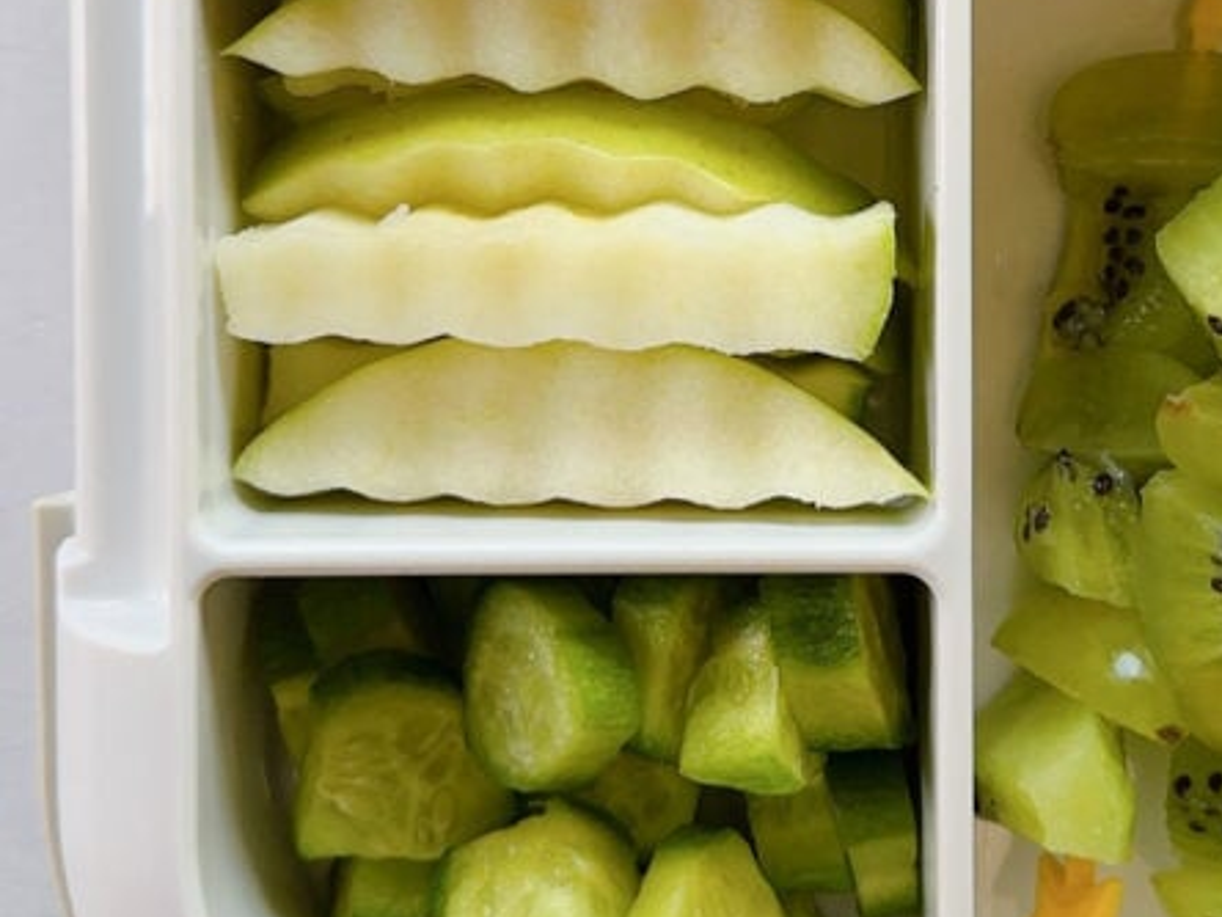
Query: So is the peeled apple slice at (x=579, y=23) further from the camera than 35 centimeters, would you say? Write 1 for yes and 0 for no.
Result: 0
Query: What's the depth to point (x=430, y=607)? I need it in cm.
Result: 27.4 centimeters
Query: Give the 3D distance separating point (x=100, y=855) and the peeled apple slice at (x=579, y=23). I need it in cm.
Result: 8.1 centimeters
Query: i need the depth for point (x=626, y=419)
I need it in cm.
Result: 25.5 centimeters
Query: What's the length of the vector from point (x=626, y=419) to point (x=466, y=411)? I need it in cm.
Result: 1.4 centimeters
Query: Has point (x=466, y=411) got more than 60 centimeters of space between it and the camera? Write 1 for yes and 0 for no.
Result: 0
Query: What distance separates point (x=100, y=855) from the camera? I need it in cm.
Result: 24.8 centimeters
